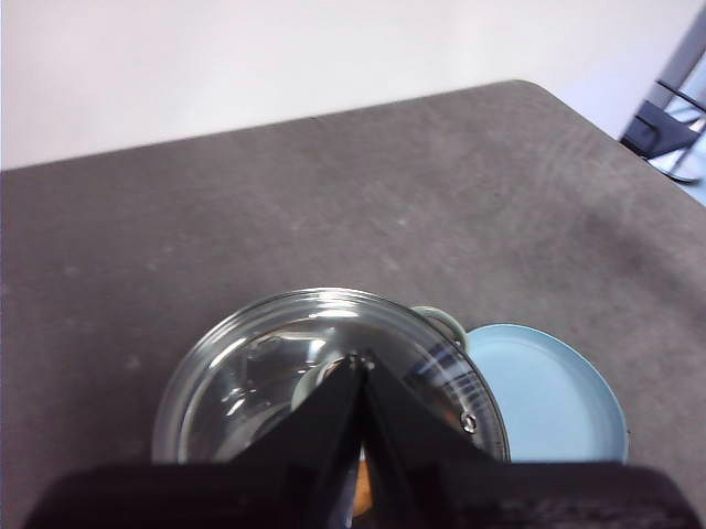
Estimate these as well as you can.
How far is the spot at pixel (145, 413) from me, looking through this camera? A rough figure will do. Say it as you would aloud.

Eighteen inches.

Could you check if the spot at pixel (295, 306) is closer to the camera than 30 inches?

Yes.

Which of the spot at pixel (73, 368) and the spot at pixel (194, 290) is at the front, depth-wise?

The spot at pixel (73, 368).

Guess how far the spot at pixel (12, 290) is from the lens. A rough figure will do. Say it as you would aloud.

Twenty-one inches.

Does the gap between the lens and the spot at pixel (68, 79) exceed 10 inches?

Yes.

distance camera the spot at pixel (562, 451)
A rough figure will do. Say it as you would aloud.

Twenty-one inches.

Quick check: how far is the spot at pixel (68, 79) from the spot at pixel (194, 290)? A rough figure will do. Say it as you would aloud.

Twelve inches.

